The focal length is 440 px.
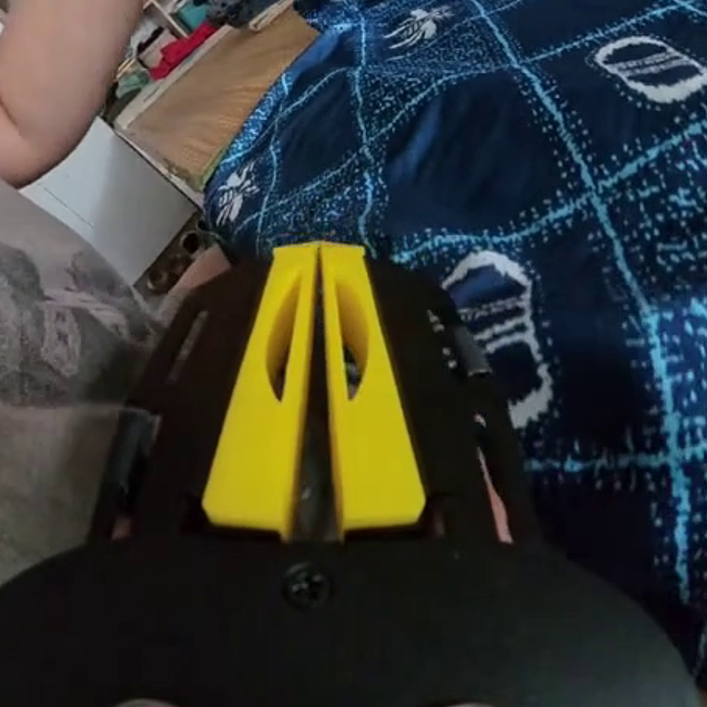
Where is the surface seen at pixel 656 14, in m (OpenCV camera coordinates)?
(0.265, -0.259, 0.240)

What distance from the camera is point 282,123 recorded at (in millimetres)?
512

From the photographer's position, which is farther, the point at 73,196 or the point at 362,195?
the point at 73,196

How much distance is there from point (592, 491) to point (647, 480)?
0.024 meters

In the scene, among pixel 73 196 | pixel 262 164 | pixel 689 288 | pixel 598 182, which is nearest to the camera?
pixel 689 288

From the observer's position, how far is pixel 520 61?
0.302 metres

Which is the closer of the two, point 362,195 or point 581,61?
point 581,61

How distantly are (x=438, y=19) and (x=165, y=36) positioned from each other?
344.2 cm

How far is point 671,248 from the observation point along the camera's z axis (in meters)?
0.187

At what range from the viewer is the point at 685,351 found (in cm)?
15.6

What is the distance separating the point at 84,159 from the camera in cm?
246.1

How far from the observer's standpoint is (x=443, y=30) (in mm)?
417

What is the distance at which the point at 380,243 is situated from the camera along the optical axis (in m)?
0.307

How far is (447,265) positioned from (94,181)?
125.27 inches

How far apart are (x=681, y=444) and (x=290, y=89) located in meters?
0.620

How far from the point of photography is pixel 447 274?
0.269 m

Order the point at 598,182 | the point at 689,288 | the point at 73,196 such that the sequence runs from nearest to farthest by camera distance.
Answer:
1. the point at 689,288
2. the point at 598,182
3. the point at 73,196

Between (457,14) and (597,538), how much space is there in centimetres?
54.4

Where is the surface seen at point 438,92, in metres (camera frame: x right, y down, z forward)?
(0.077, -0.218, 0.325)

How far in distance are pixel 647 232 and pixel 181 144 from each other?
0.822m

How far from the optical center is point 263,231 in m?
0.449

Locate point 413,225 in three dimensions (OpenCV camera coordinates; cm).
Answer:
(4.4, -9.1, 30.4)

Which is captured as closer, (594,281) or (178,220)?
(594,281)
